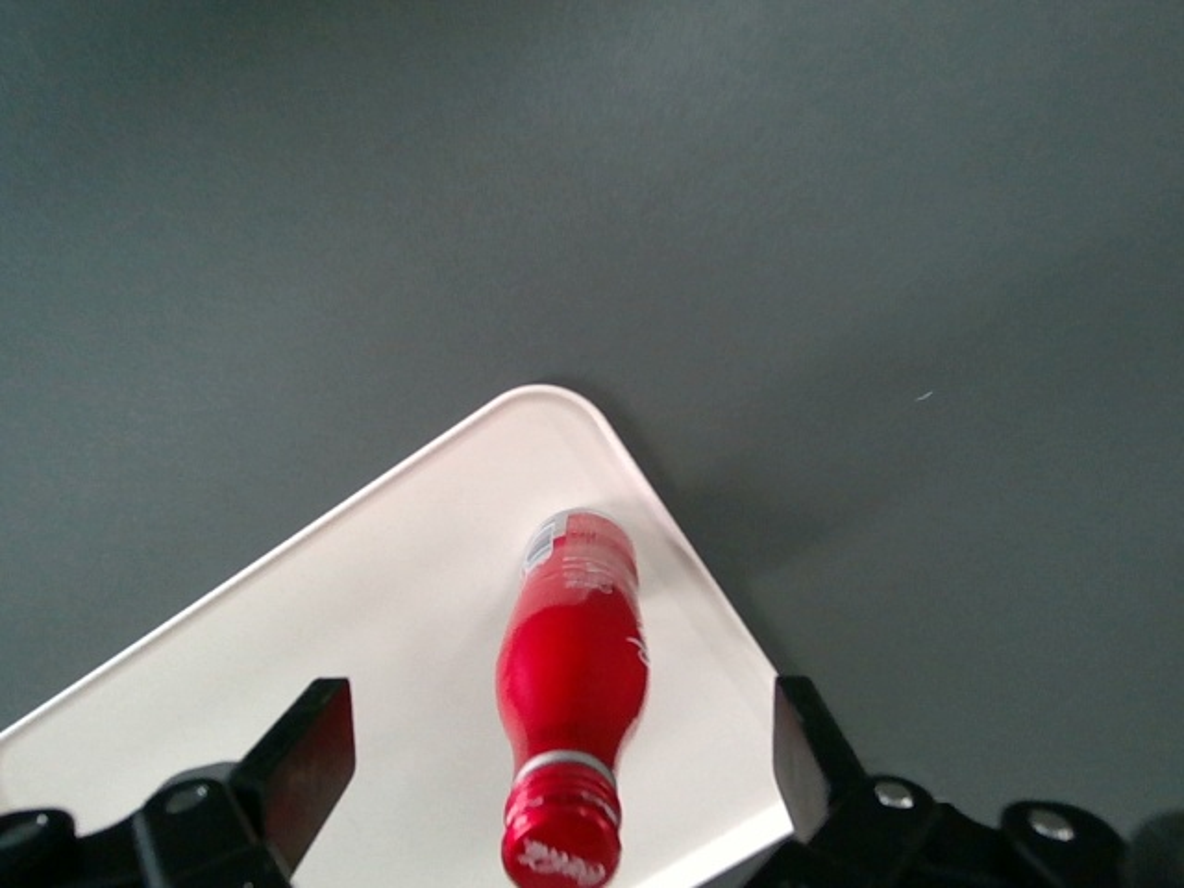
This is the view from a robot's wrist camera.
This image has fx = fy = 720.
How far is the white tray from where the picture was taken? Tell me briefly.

Maybe 342 mm.

